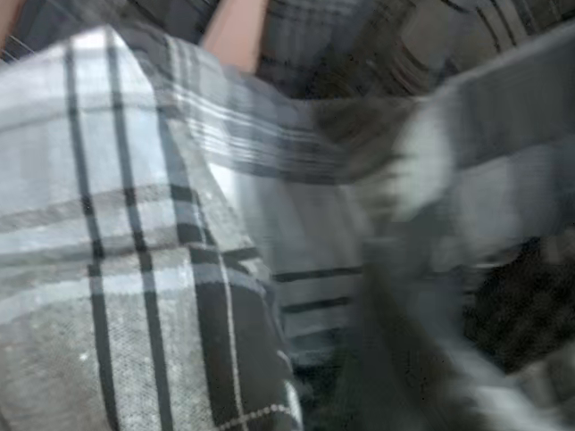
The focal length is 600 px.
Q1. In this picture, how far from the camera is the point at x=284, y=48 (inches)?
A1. 15.2

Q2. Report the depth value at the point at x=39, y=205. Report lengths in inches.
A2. 4.9

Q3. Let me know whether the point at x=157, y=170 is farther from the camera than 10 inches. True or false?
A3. False.

